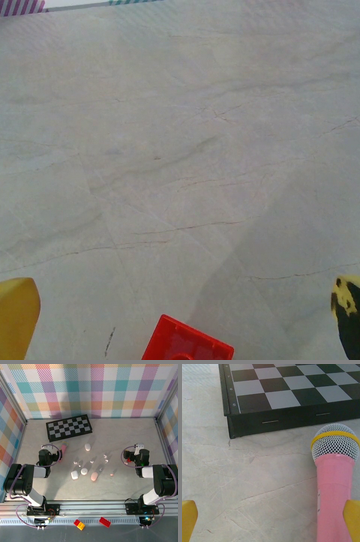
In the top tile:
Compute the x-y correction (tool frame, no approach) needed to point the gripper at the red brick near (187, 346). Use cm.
right 0.1, then down 3.7
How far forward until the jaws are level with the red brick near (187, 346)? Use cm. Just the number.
0.7
